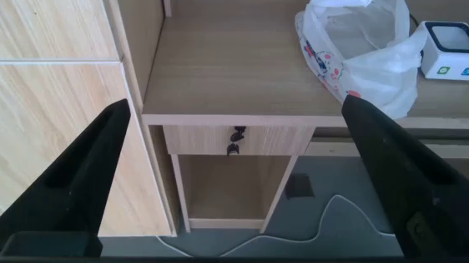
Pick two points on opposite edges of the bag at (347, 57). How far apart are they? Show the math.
Real span ~ 20.0 cm
Edges: (314, 73), (409, 30)
Apparent span = sqrt((409 - 314)**2 + (73 - 30)**2) = 104 px
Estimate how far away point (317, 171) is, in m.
1.141
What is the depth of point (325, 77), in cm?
52.2
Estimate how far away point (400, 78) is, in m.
0.436
